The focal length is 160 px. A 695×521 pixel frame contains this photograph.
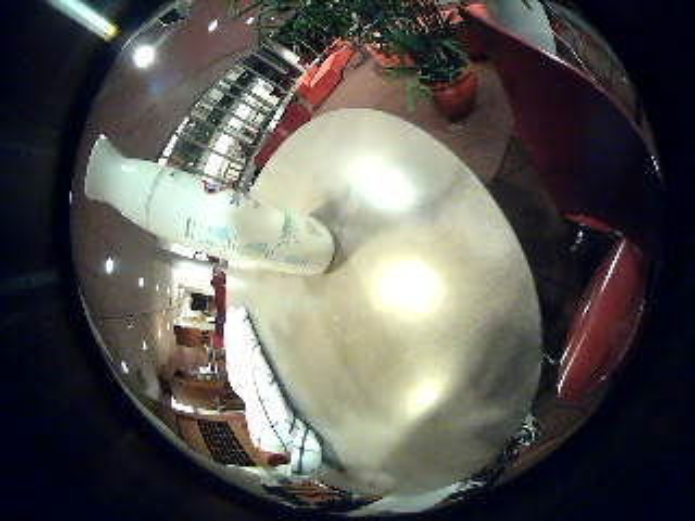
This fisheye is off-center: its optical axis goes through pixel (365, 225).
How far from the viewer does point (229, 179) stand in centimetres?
357.4

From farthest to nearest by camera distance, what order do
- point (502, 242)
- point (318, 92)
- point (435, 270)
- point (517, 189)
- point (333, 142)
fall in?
point (318, 92) > point (517, 189) > point (333, 142) > point (435, 270) > point (502, 242)

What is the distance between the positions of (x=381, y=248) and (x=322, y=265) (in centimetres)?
6.1

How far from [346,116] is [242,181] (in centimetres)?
518.8

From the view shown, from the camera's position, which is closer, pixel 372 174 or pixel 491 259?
pixel 491 259

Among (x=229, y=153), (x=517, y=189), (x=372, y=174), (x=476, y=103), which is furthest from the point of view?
(x=229, y=153)

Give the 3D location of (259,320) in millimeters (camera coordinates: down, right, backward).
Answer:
(191, -204, -235)

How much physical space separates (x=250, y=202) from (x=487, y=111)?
1.36 meters

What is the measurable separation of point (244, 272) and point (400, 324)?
46.6 cm

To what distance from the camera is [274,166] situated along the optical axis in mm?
436

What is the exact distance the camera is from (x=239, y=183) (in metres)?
3.82

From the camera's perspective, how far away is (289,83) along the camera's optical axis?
4176 mm

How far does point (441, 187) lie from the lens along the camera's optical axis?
0.346 feet

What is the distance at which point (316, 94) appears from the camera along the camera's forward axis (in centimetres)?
309.9

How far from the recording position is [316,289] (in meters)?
0.16

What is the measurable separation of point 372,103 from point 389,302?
7.314 ft

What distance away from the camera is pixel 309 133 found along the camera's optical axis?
314 mm

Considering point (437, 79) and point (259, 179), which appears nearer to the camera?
point (259, 179)

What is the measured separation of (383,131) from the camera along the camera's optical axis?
0.528 ft

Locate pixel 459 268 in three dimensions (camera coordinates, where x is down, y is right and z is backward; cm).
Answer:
(2.9, 5.2, -8.5)

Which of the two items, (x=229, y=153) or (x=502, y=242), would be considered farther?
(x=229, y=153)

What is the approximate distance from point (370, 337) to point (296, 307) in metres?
0.11

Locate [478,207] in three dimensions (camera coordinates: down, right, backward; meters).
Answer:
(-0.006, 0.066, -0.087)
